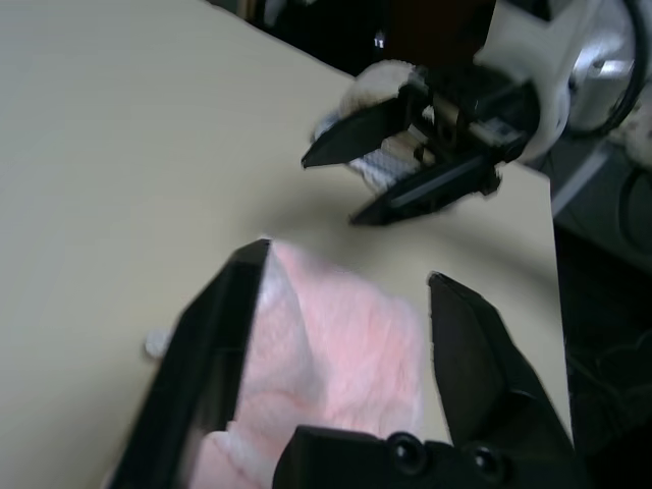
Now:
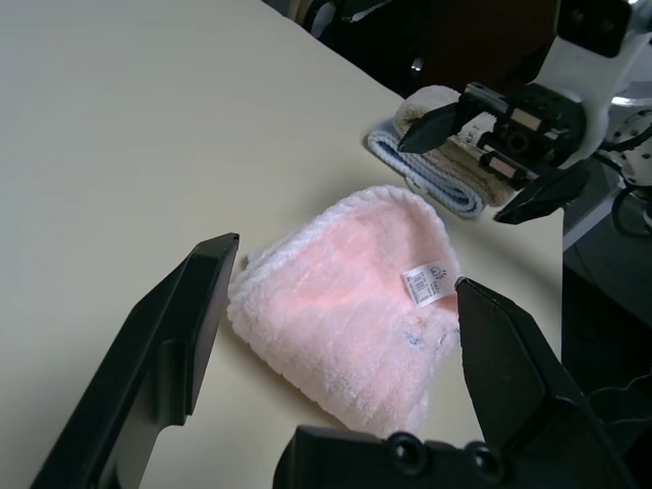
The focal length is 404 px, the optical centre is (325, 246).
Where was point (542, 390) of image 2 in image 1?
on the gripper
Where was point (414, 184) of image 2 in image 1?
[373, 182]
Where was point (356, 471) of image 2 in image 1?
on the gripper
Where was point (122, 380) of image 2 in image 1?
on the gripper
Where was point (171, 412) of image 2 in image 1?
on the gripper
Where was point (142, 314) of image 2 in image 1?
on the gripper
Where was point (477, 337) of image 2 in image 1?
on the gripper
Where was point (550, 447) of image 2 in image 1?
on the gripper
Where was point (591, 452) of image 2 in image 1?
on the gripper
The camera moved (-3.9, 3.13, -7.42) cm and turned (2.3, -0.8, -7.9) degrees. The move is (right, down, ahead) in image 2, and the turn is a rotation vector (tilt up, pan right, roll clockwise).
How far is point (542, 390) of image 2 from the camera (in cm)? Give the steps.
Match in image 1: it moves with the camera, so can't triangulate
Depth ≈ 8.1 cm
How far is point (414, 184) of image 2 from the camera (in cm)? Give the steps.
Match in image 1: (373, 182)
Lens distortion: small
With the camera's turn undone = (373, 182) rotated by (-2.3, 0.8, 7.9) degrees = (386, 206)
Shift in x = 386 - 414 = -28 px
Pixels from centre = 386 - 325 = 61 px
Depth = (focal length · move right - pixels from centre · move ahead) / shift = (404 · (-3.9) - 61 · (-7.42)) / (-28) = (-1575.6 - (-452.62)) / (-28) = -1122.98 / (-28) = 40.1 cm
